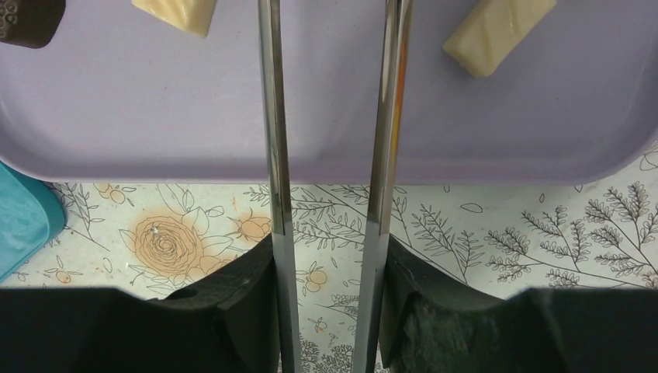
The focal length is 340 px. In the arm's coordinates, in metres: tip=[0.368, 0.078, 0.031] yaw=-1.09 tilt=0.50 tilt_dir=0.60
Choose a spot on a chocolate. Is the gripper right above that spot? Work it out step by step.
Chocolate: pixel (30, 17)
Going straight down, the gripper lands at: (334, 205)
Error right in the picture ≈ -0.122 m
Error up in the picture ≈ 0.088 m
Picture right, in the arm's axes = (cos(yaw), sin(yaw)) = (cos(-1.09), sin(-1.09)) = (0.462, -0.887)
Picture up, in the arm's axes = (-sin(yaw), cos(yaw)) = (0.887, 0.462)
Move = error right × picture right + error up × picture up = -0.122 × (0.462, -0.887) + 0.088 × (0.887, 0.462) = (0.022, 0.149) m
Target = tip + move = (0.368, 0.078) + (0.022, 0.149) = (0.390, 0.227) m
Length of the move = √(0.022² + 0.149²) = 0.151 m
Lined up (within 0.02 m)? 0.151 ≥ 0.02, so no
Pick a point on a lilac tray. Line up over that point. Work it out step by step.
Lilac tray: pixel (131, 106)
Going straight down, the gripper lands at: (334, 205)
Error right in the picture ≈ -0.096 m
Error up in the picture ≈ 0.052 m
Picture right, in the arm's axes = (cos(yaw), sin(yaw)) = (cos(-1.09), sin(-1.09)) = (0.462, -0.887)
Picture up, in the arm's axes = (-sin(yaw), cos(yaw)) = (0.887, 0.462)
Move = error right × picture right + error up × picture up = -0.096 × (0.462, -0.887) + 0.052 × (0.887, 0.462) = (0.002, 0.109) m
Target = tip + move = (0.368, 0.078) + (0.002, 0.109) = (0.370, 0.187) m
Length of the move = √(0.002² + 0.109²) = 0.109 m
Lined up before the move (within 0.02 m)? 0.109 ≥ 0.02, so no
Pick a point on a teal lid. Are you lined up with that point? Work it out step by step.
Teal lid: pixel (30, 207)
Going straight down, the gripper lands at: (334, 205)
Error right in the picture ≈ -0.168 m
Error up in the picture ≈ -0.002 m
Picture right, in the arm's axes = (cos(yaw), sin(yaw)) = (cos(-1.09), sin(-1.09)) = (0.462, -0.887)
Picture up, in the arm's axes = (-sin(yaw), cos(yaw)) = (0.887, 0.462)
Move = error right × picture right + error up × picture up = -0.168 × (0.462, -0.887) + (-0.002) × (0.887, 0.462) = (-0.079, 0.148) m
Target = tip + move = (0.368, 0.078) + (-0.079, 0.148) = (0.289, 0.226) m
Length of the move = √((-0.079)² + 0.148²) = 0.168 m
Lined up (within 0.02 m)? 0.168 ≥ 0.02, so no
